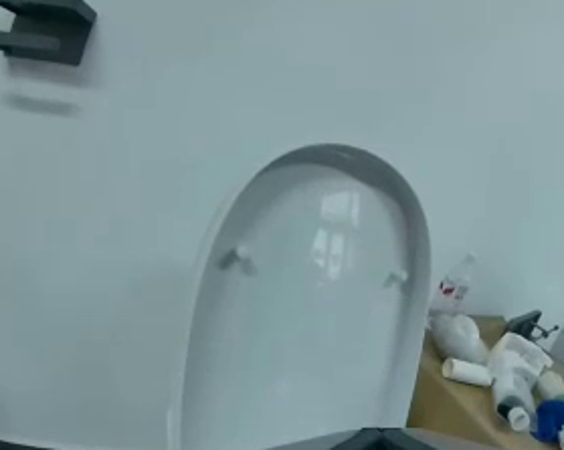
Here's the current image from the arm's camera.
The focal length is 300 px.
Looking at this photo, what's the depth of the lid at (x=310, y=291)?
41.4 cm.

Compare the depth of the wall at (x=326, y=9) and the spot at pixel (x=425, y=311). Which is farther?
The wall at (x=326, y=9) is farther.

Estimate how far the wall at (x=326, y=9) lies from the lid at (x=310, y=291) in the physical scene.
The distance is about 52.5 cm.

